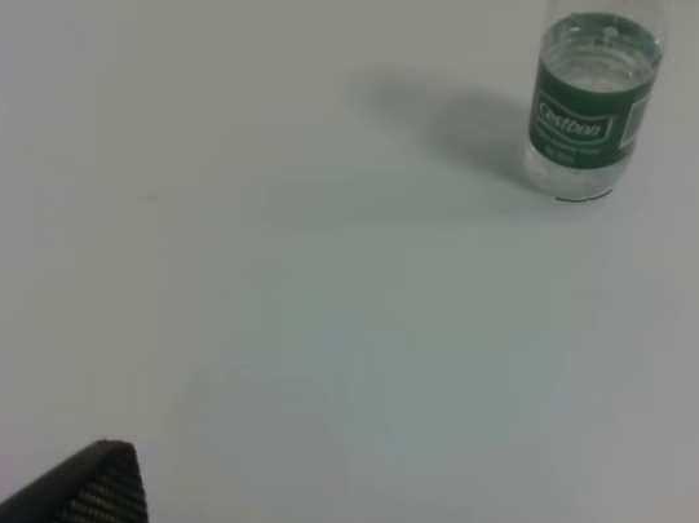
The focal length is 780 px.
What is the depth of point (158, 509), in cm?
31.9
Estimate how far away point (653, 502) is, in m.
0.320
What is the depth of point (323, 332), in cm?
37.5
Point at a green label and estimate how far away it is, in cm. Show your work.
Pixel: (573, 125)
Opposite edges: (537, 81), (646, 101)
Span in the image = sqrt((646 - 537)^2 + (101 - 81)^2) = 111 px
Real span ≈ 5.2 cm
Depth = focal length * real span / span in the image = 780 * 5.2 / 111 = 36.5 cm
